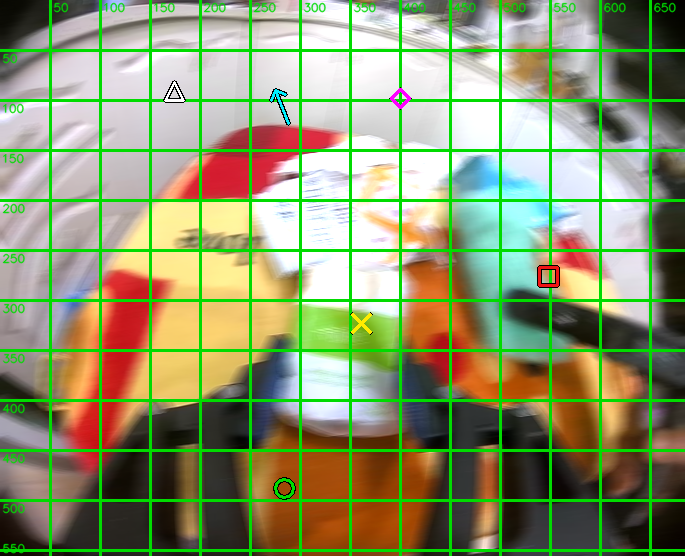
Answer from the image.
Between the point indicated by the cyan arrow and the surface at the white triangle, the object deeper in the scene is the point indicated by the cyan arrow.
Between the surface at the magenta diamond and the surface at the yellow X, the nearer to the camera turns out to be the surface at the yellow X.
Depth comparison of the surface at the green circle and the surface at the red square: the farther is the surface at the red square.
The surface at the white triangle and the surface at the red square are 33.7 in apart.
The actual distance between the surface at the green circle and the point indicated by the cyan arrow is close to 53.1 in.
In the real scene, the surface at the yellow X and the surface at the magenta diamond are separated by 50.1 in, point to point.
